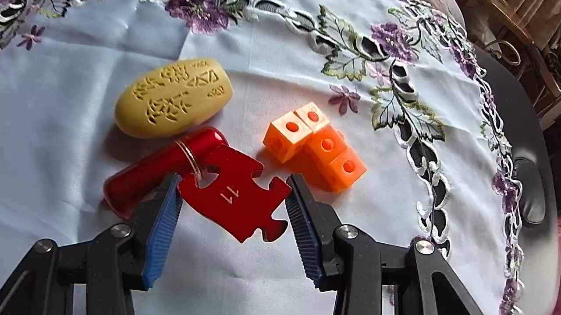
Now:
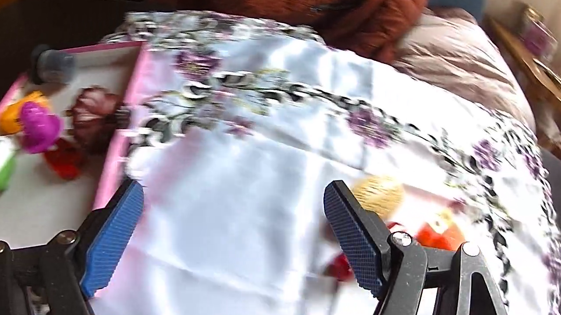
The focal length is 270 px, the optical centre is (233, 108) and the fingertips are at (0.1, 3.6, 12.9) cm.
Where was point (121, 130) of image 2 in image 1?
out of view
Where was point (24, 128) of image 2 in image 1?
out of view
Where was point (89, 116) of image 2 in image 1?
out of view
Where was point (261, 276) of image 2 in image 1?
[32, 210]
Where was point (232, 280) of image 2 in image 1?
[5, 215]
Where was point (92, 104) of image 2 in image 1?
out of view
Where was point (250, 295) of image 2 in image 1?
[24, 234]
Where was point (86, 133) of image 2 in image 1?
out of view
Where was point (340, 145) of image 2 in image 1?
[149, 33]
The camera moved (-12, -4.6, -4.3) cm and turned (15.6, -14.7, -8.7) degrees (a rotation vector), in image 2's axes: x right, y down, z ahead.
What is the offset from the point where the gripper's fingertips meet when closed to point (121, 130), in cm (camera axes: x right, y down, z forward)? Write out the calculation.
In image 1: out of view, so can't triangulate
Depth by eye ≈ 22.4 cm
Right of the camera ≈ -9.9 cm
Down from the camera ≈ 2.0 cm
From the fingertips = (right, down, depth) - fingertips = (-9.9, 2.0, 22.4) - (0.1, 3.6, 12.9) = (-10.0, -1.6, 9.5) cm
Between the fingers? no
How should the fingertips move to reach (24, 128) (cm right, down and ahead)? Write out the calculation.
In image 1: out of view, so can't triangulate
Depth by eye ≈ 22.4 cm
Right of the camera ≈ -22.4 cm
Down from the camera ≈ 2.1 cm
From the fingertips = (right, down, depth) - fingertips = (-22.4, 2.1, 22.4) - (0.1, 3.6, 12.9) = (-22.5, -1.5, 9.5) cm
Between the fingers? no
